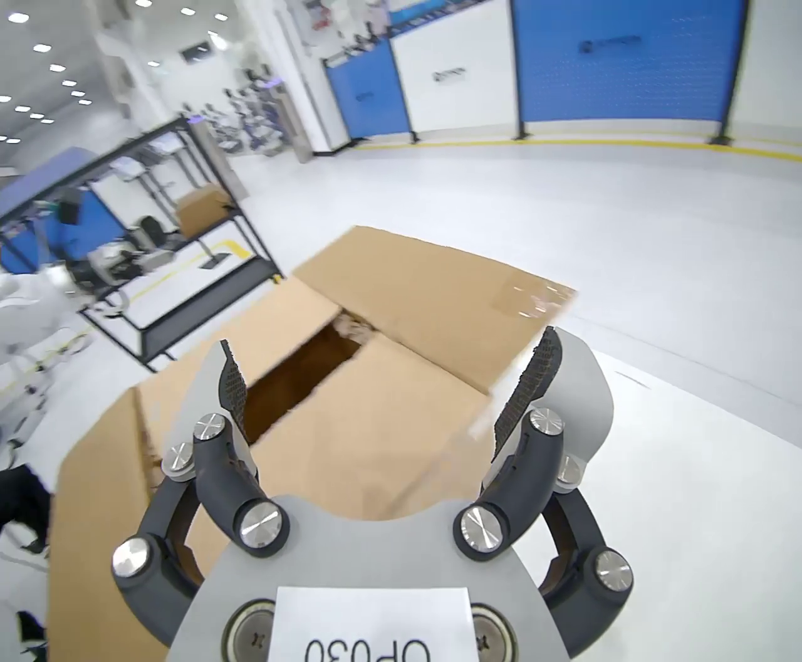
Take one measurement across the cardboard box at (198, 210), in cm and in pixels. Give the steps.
Actual size ≈ 23.7 cm
Edges: (178, 223), (226, 193)
Size in pixels = √((226 − 178)² + (223 − 193)²) = 57 px
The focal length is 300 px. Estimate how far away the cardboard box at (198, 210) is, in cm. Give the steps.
Distance from the camera = focal length × actual size ÷ size in pixels = 300 × 23.7 ÷ 57 = 124.7 cm
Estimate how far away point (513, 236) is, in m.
1.61
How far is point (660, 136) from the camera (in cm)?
184.7
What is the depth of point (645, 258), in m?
1.21
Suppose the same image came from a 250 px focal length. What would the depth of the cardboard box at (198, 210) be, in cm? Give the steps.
Distance from the camera = focal length × actual size ÷ size in pixels = 250 × 23.7 ÷ 57 = 103.9 cm
